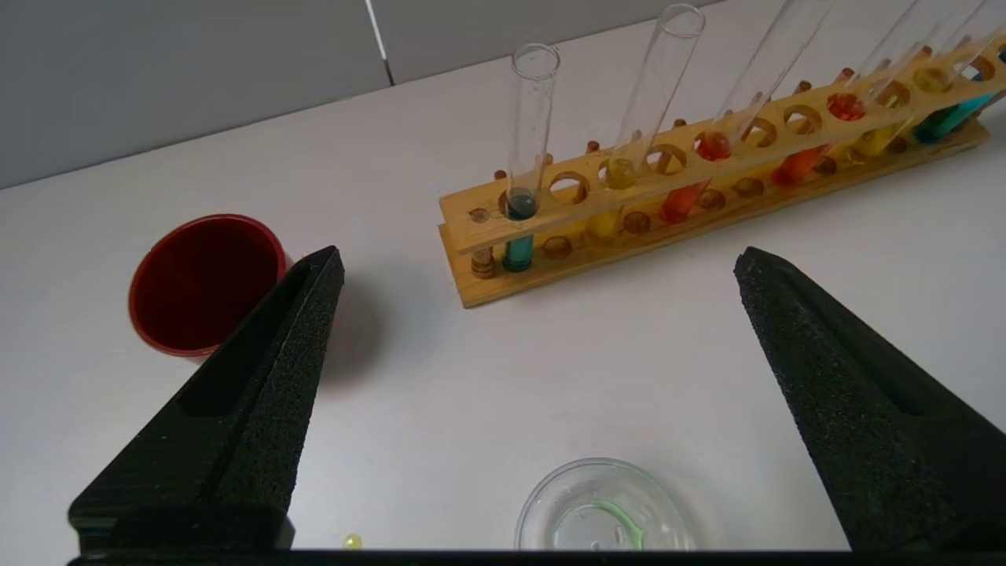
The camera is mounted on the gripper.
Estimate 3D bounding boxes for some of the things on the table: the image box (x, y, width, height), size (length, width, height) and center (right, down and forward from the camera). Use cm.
- red cup: [129, 214, 160, 144], [8.2, 4.9, 9.0], [-16.8, 0.8, 31.1] cm

